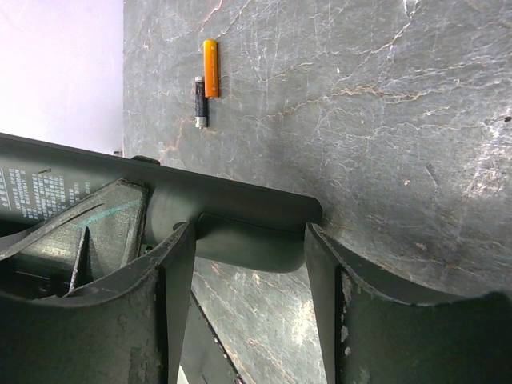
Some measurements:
Measure the sideways offset of the orange battery @ (210,44) from the jaws. (in centimeters) Just the number. Use signs: + is right.
-2.9
Tell me whether the black-and-silver battery @ (202,102) is left or right of the end effector.
left
Work out how far the black-and-silver battery @ (202,102) is from the camera's viewpoint. (in centimeters) Just the number.
26.2
What is the distance between the camera and the orange battery @ (210,44)? (in centimeters) Just the number.
23.7
